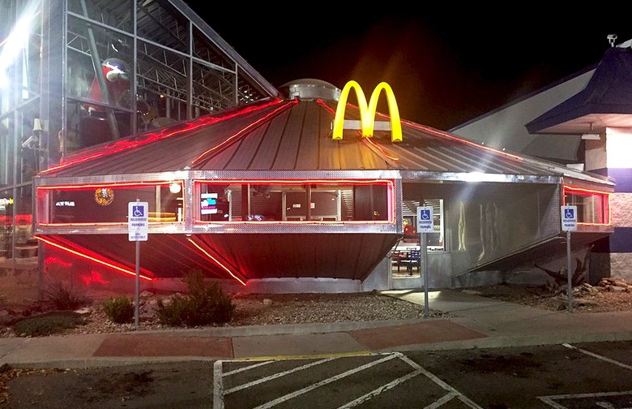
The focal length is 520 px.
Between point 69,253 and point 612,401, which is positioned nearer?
point 612,401

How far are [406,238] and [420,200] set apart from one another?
4.52 ft

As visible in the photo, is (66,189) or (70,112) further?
(70,112)

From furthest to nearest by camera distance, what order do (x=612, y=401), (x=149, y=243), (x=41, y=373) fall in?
1. (x=149, y=243)
2. (x=41, y=373)
3. (x=612, y=401)

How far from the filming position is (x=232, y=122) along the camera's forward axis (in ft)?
55.2

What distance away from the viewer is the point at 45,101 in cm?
1535

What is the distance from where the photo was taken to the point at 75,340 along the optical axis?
9695mm

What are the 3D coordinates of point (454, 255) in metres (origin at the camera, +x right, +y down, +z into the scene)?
(4.42, 1.62, 16.64)

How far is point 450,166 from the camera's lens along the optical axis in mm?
12648

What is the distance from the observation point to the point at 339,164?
12016 mm

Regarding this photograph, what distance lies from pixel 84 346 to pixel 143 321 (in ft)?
6.67

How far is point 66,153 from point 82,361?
894 centimetres

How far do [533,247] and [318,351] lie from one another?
27.1ft

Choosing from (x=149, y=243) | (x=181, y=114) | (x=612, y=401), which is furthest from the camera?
(x=181, y=114)

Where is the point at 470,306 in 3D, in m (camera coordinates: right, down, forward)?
(3.92, 2.58, 13.22)

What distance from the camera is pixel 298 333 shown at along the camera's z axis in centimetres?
1051

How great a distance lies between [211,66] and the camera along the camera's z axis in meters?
24.3

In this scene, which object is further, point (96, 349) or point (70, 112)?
point (70, 112)

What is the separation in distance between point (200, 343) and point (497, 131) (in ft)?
55.7

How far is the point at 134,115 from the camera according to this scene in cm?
1792

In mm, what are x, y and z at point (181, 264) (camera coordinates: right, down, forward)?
(-3594, 1608, 13859)

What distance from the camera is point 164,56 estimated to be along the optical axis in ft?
78.8

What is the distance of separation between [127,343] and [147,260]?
4.55 metres
